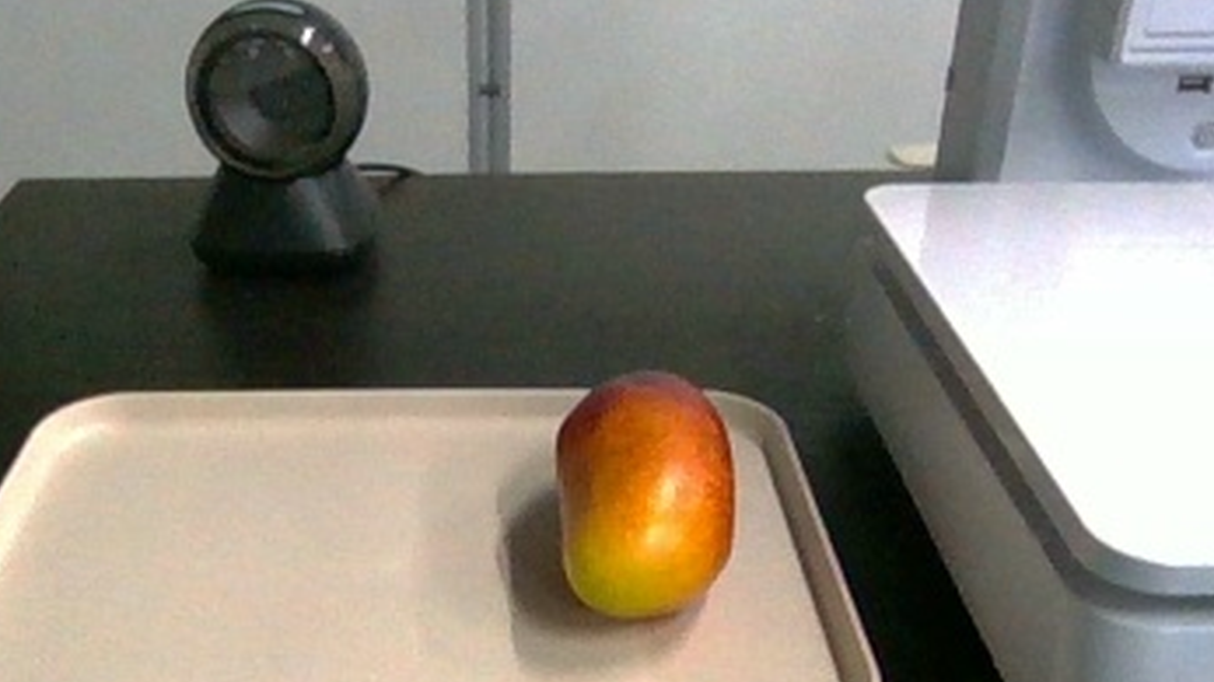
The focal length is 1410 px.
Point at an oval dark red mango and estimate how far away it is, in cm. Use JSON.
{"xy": [648, 494], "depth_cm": 44.6}
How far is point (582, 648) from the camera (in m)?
0.455
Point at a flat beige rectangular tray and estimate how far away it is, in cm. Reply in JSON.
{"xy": [243, 613], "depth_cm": 47.5}
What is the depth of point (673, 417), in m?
0.472
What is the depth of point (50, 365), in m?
0.647
